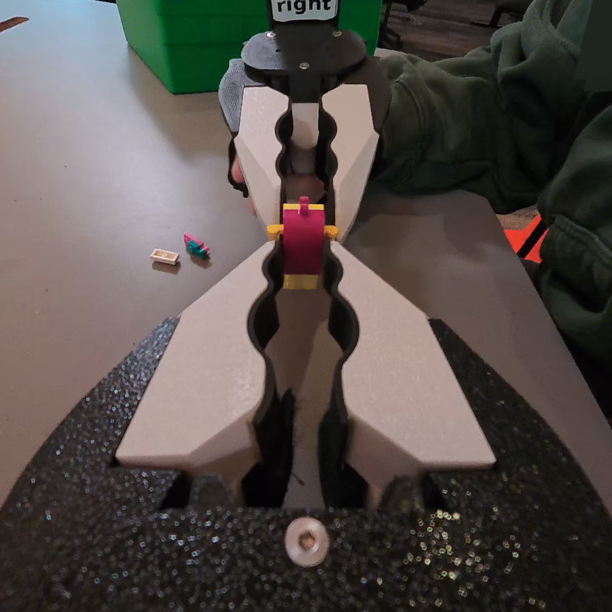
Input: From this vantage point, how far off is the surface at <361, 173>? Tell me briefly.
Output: I'd say 167 mm.
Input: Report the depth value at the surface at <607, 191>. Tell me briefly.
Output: Maybe 228 mm.
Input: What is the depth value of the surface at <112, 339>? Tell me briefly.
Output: Its depth is about 199 mm.
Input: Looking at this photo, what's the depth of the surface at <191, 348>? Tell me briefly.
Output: That's 86 mm.
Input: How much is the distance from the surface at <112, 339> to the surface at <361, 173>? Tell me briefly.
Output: They're about 155 mm apart.
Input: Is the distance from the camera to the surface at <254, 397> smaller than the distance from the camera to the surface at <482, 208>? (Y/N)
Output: Y.
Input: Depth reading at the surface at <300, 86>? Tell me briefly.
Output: I'd say 205 mm.
